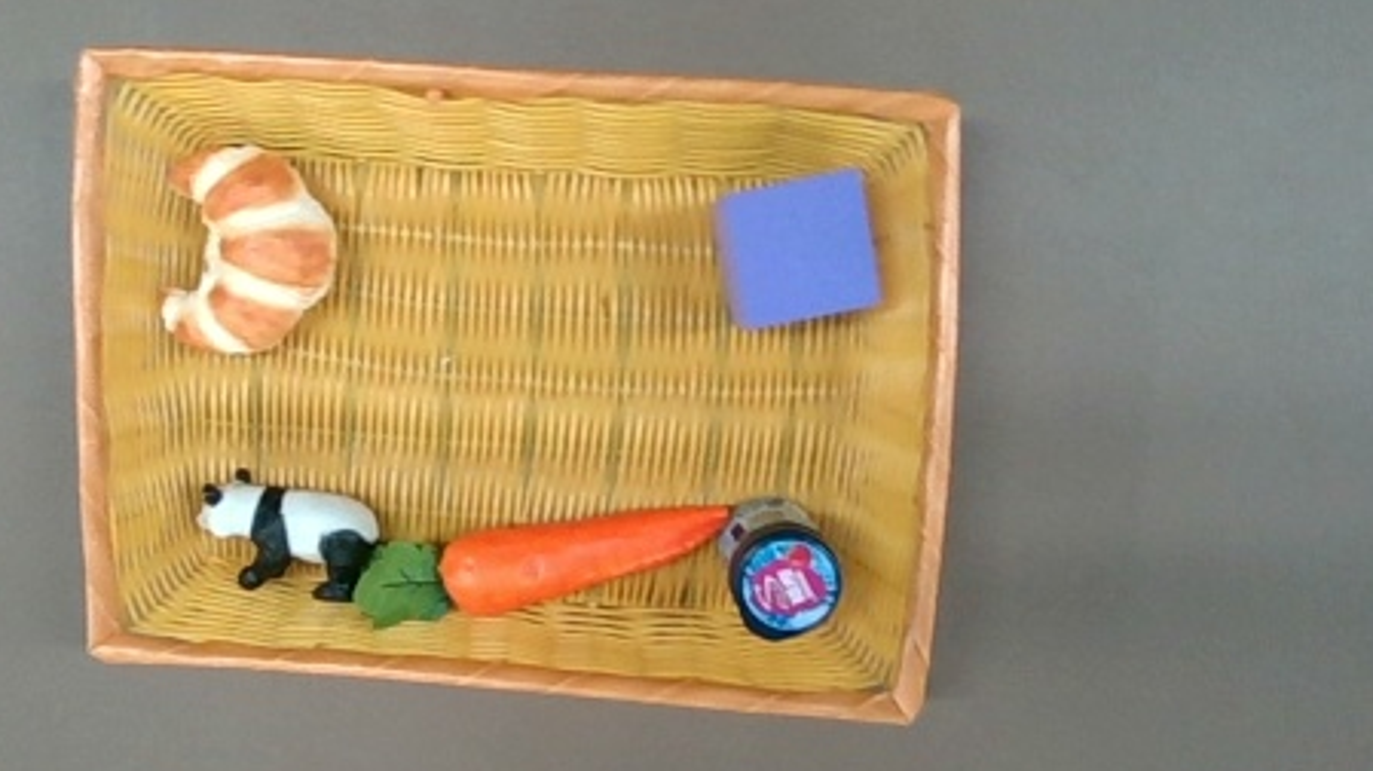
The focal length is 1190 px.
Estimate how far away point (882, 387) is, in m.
0.557
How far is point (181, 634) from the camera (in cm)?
57.1
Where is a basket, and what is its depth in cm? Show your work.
Position in the image: (521, 356)
Opposite edges: (78, 360), (948, 408)
Size in the image = sqrt((948 - 78)**2 + (408 - 360)**2) = 871 px
Real size ~ 39.5 cm
Depth = focal length * real size / size in the image = 1190 * 39.5 / 871 = 54.0 cm
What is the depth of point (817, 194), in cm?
51.5
